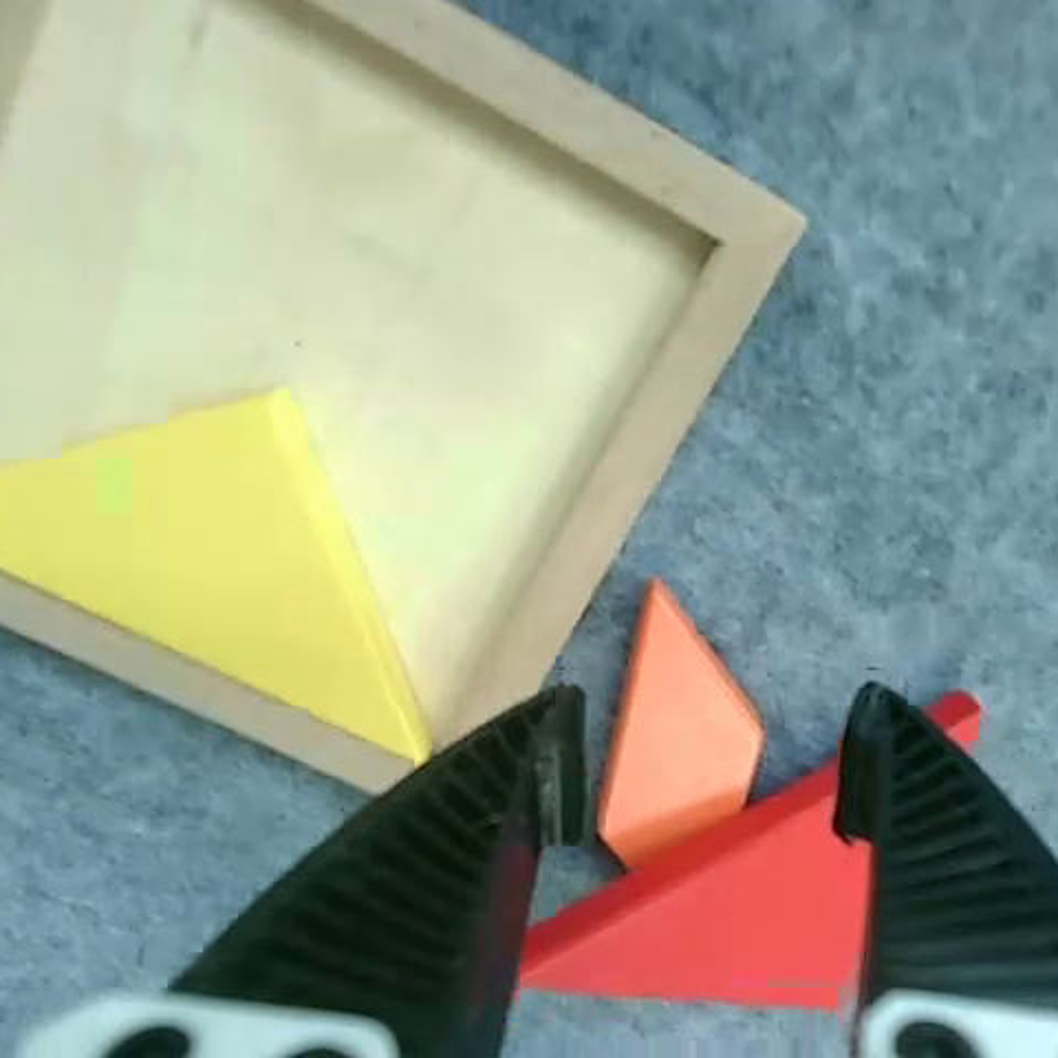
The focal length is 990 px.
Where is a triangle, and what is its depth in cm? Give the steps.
Pixel: (192, 530)
Edges: (166, 645), (283, 391)
Size in the image = √((283 - 166)² + (645 - 391)²) = 280 px
Real size ≈ 4.7 cm
Distance from the camera = focal length × real size / size in the image = 990 × 4.7 / 280 = 16.6 cm
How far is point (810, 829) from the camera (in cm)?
17.1
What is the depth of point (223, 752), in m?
0.18
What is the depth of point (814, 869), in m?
0.17
